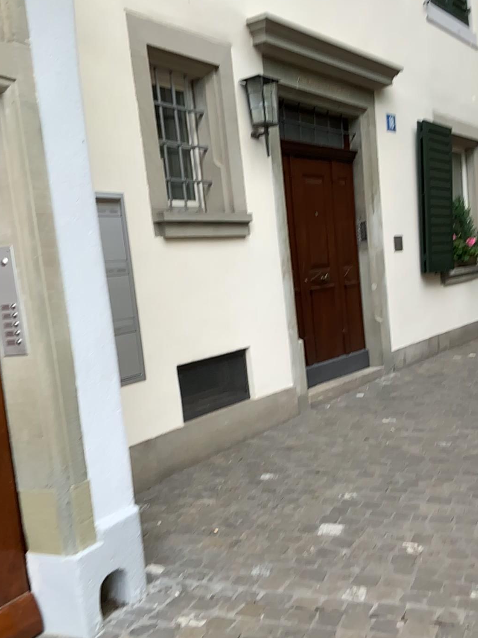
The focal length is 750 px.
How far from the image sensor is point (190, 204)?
475 centimetres

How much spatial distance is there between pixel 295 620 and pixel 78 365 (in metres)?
1.17

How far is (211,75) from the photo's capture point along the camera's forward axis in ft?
16.5

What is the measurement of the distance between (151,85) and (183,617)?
3.19m

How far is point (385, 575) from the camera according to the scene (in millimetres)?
2856

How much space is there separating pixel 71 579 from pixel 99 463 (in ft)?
1.33

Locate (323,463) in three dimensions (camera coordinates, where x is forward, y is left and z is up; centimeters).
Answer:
(437, -50, -85)

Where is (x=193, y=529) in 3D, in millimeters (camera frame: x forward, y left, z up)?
(3525, 214, -1000)

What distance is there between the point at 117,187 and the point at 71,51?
53.1 inches

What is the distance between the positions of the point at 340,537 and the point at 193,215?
89.8 inches

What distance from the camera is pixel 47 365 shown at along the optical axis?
2575 millimetres

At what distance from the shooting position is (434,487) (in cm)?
381

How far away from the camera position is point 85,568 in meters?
2.62

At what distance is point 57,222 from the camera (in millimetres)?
2636

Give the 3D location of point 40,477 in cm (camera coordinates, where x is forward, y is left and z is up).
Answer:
(254, 67, -53)

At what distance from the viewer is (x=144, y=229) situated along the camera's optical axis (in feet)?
13.9

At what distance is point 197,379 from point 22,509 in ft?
7.55

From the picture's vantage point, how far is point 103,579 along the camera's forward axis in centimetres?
282
